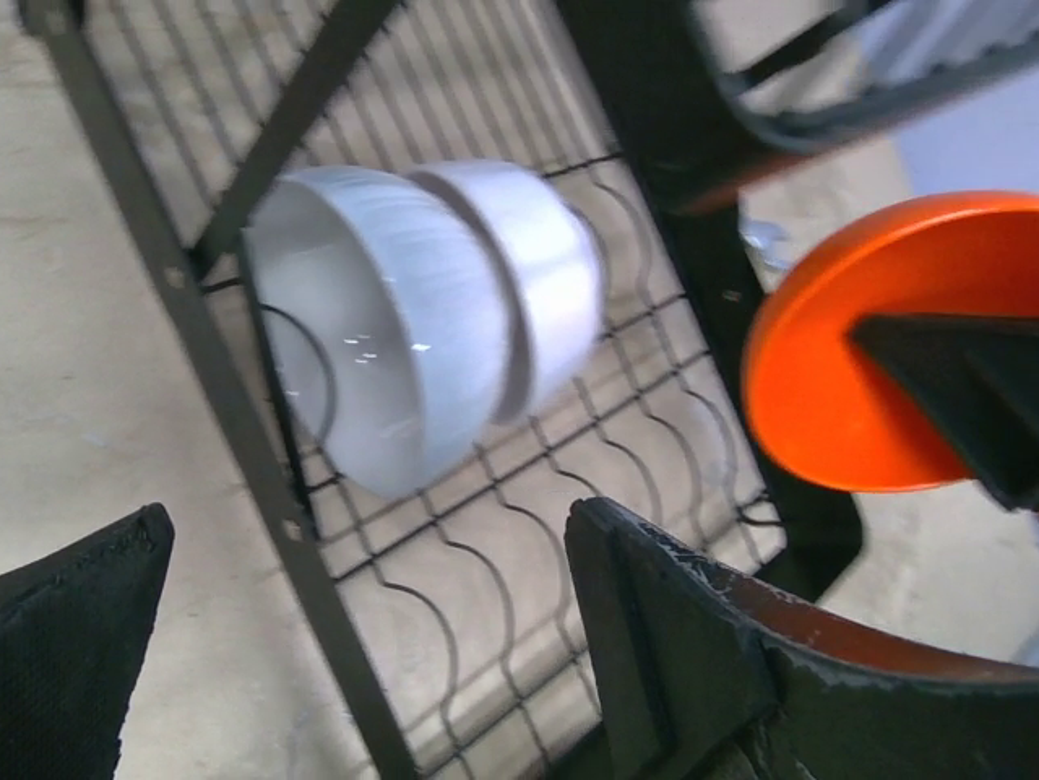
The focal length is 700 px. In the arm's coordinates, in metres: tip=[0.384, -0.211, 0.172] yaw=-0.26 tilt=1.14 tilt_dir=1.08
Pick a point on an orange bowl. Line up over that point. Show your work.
Orange bowl: pixel (960, 252)
Where the gripper would land: (223, 543)
Error right in the picture ≈ 0.179 m
Error up in the picture ≈ 0.086 m
Picture right, in the arm's axes = (cos(yaw), sin(yaw)) = (cos(-0.26), sin(-0.26)) = (0.966, -0.257)
Picture up, in the arm's axes = (-sin(yaw), cos(yaw)) = (0.257, 0.966)
Move = error right × picture right + error up × picture up = 0.179 × (0.966, -0.257) + 0.086 × (0.257, 0.966) = (0.195, 0.037) m
Goal = tip + move = (0.384, -0.211) + (0.195, 0.037) = (0.579, -0.174) m
Length of the move = √(0.195² + 0.037²) = 0.198 m
Lined up already (within 0.02 m)? 0.198 ≥ 0.02, so no
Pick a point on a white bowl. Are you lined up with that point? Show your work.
White bowl: pixel (370, 264)
Where the gripper would land: (223, 543)
Error right in the picture ≈ 0.009 m
Error up in the picture ≈ 0.072 m
Picture right, in the arm's axes = (cos(yaw), sin(yaw)) = (cos(-0.26), sin(-0.26)) = (0.966, -0.257)
Picture up, in the arm's axes = (-sin(yaw), cos(yaw)) = (0.257, 0.966)
Move = error right × picture right + error up × picture up = 0.009 × (0.966, -0.257) + 0.072 × (0.257, 0.966) = (0.027, 0.067) m
Goal = tip + move = (0.384, -0.211) + (0.027, 0.067) = (0.411, -0.144) m
Length of the move = √(0.027² + 0.067²) = 0.072 m
Lined up (within 0.02 m)? 0.072 ≥ 0.02, so no
